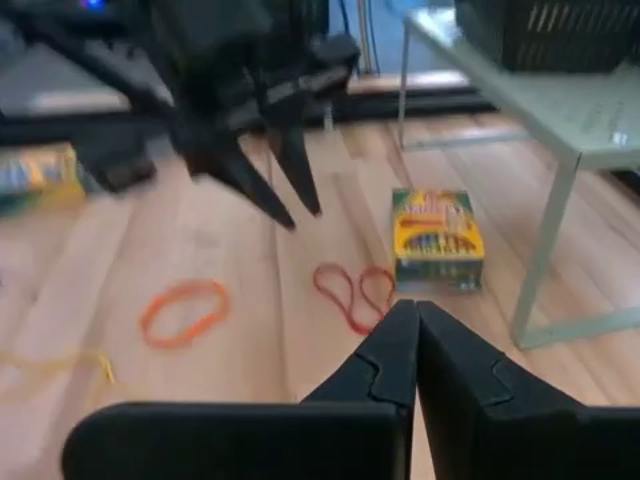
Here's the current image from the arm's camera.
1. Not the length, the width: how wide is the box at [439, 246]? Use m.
0.073 m wide.
